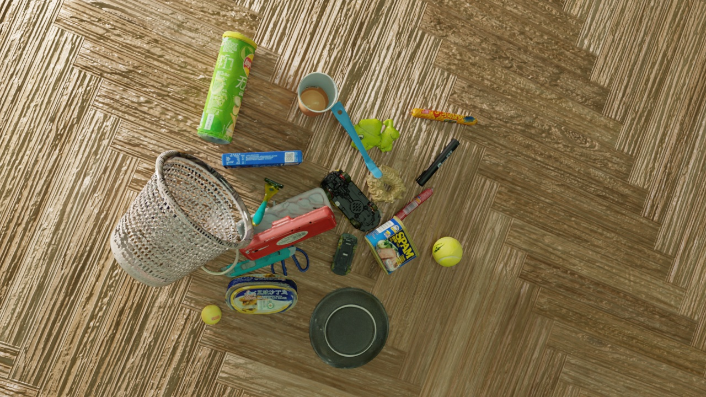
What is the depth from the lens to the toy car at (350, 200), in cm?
108.9
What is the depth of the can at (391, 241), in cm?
108.8
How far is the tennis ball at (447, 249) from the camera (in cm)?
111.5
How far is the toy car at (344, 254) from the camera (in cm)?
109.0
